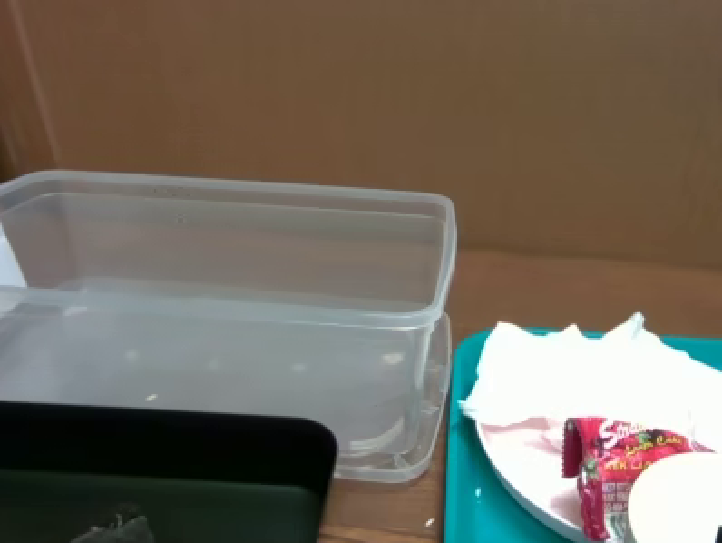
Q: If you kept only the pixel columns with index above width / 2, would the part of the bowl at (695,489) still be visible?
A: yes
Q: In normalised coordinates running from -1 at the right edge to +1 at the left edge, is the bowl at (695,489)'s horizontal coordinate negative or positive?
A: negative
